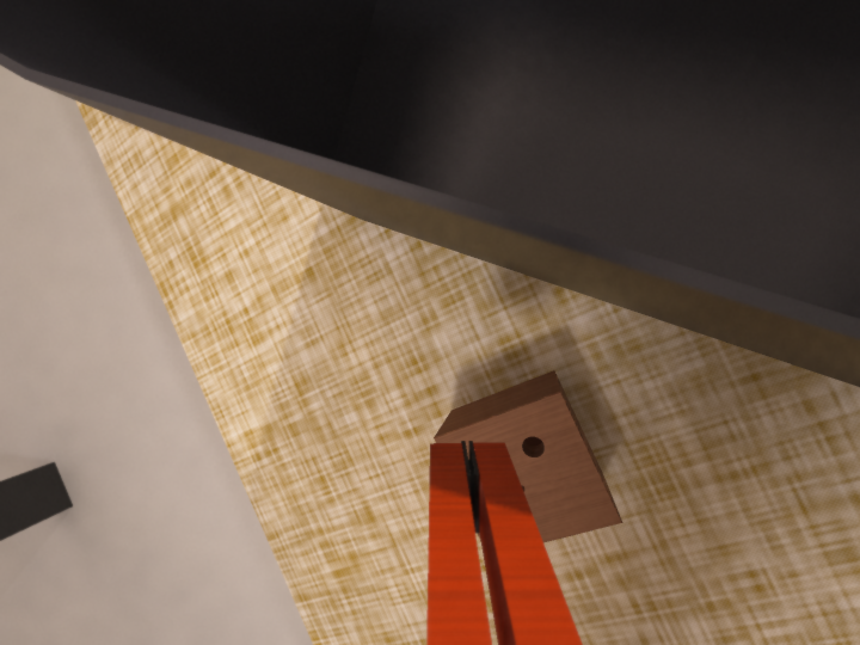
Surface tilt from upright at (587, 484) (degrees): 90
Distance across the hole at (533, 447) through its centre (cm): 1.0
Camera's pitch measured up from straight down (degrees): 16
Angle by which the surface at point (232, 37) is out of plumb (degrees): 0
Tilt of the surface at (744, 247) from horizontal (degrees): 0
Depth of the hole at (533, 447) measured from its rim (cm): 1.3
